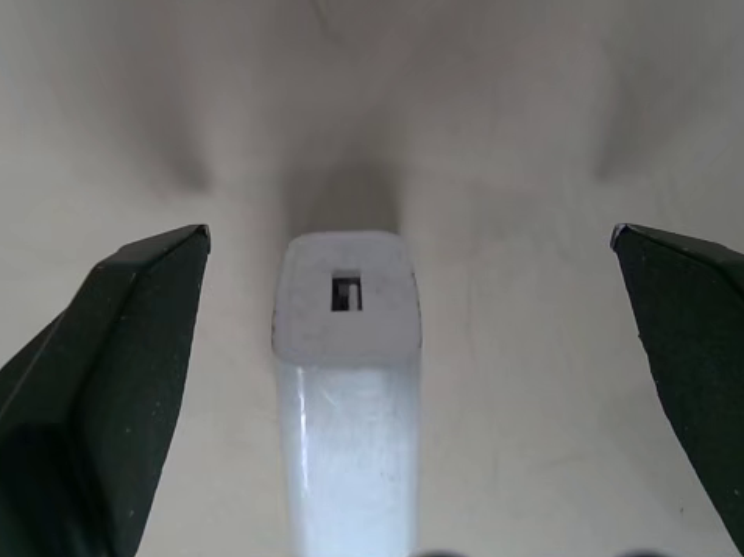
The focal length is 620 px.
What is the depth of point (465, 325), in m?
0.130
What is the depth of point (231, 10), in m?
0.100
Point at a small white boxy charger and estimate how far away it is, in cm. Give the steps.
Location: (345, 334)
Opposite edges: (279, 399), (418, 399)
Size in pixels = 418 - 279 = 139 px
Real size ~ 2.2 cm
Distance = focal length * real size / size in pixels = 620 * 2.2 / 139 = 9.8 cm
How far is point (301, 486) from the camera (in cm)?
10.1
